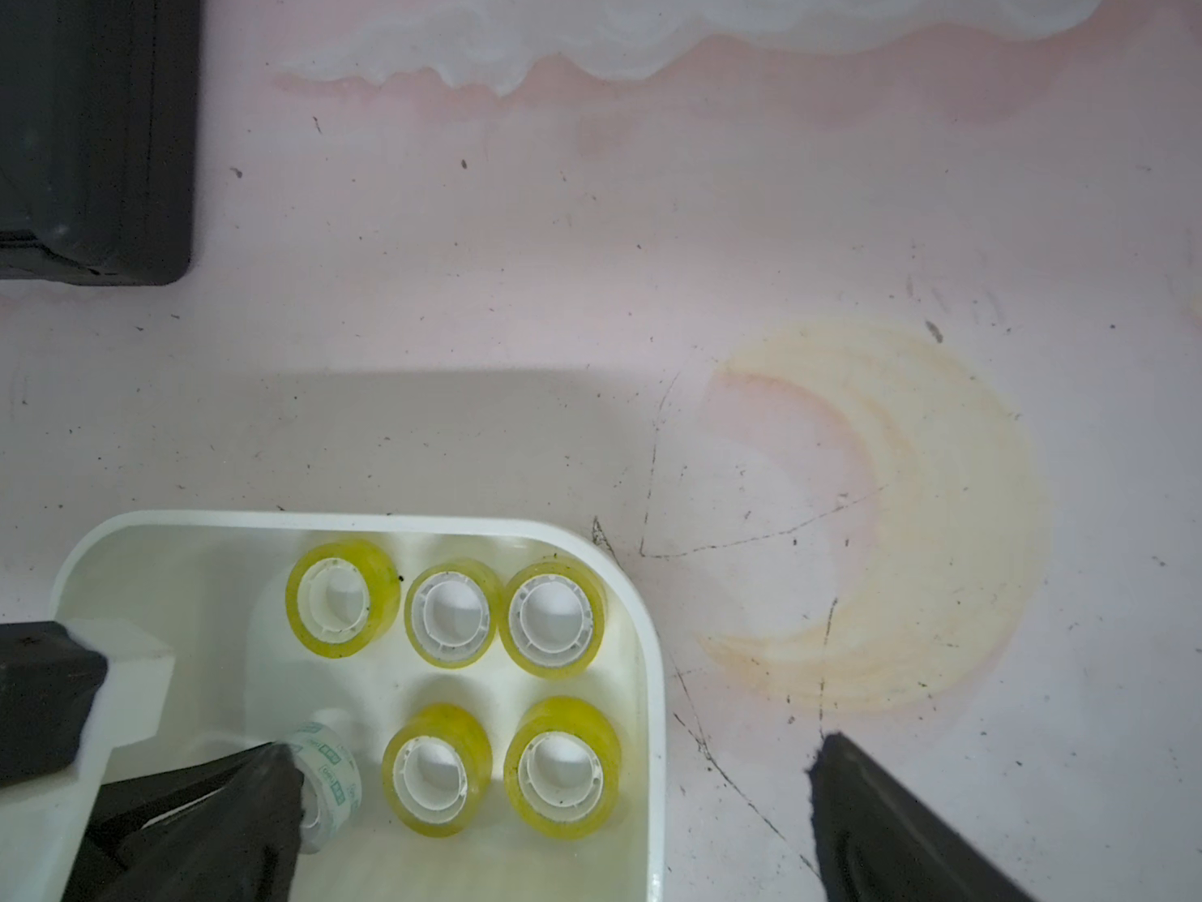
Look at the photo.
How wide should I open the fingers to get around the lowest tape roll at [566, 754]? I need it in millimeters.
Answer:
About 48 millimeters, judging by the image.
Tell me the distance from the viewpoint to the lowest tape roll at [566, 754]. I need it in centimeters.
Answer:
I'd estimate 24.6 centimeters.
